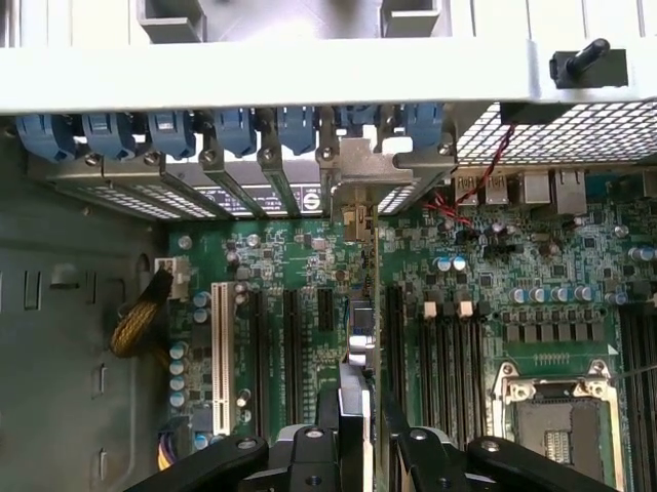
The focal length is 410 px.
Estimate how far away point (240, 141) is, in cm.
12.9
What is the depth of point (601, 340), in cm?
24.1
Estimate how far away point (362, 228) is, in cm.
15.3
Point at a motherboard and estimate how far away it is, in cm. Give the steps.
Pixel: (505, 299)
Edge pixels: (170, 311), (626, 344)
Apparent span = √((626 − 170)² + (344 − 311)²) = 457 px
Actual span ≈ 27.7 cm
Distance = focal length × actual span ÷ apparent span = 410 × 27.7 ÷ 457 = 24.9 cm
